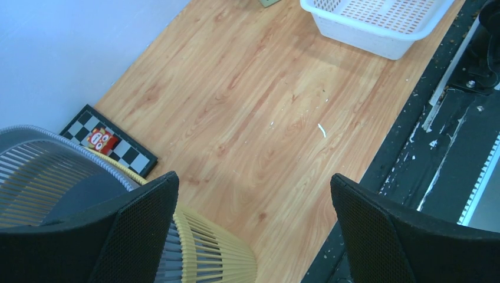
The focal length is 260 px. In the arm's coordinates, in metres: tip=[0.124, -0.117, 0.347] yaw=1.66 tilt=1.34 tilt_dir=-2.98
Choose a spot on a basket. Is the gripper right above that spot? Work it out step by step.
Basket: pixel (381, 30)
Spot straight below the gripper: (305, 238)
Offset right in the image: about 0.167 m
Offset up in the image: about 0.339 m
Image right, in the arm's axes = (cos(yaw), sin(yaw)) = (cos(1.66), sin(1.66)) = (-0.089, 0.996)
Image up, in the arm's axes = (-sin(yaw), cos(yaw)) = (-0.996, -0.089)
Move = offset right * image right + offset up * image up = 0.167 * (-0.089, 0.996) + 0.339 * (-0.996, -0.089) = (-0.353, 0.136) m
Target = tip + move = (0.124, -0.117) + (-0.353, 0.136) = (-0.229, 0.019) m
Length of the move = sqrt((-0.353)^2 + 0.136^2) = 0.378 m
Lined up (within 0.02 m)? 0.378 >= 0.02, so no
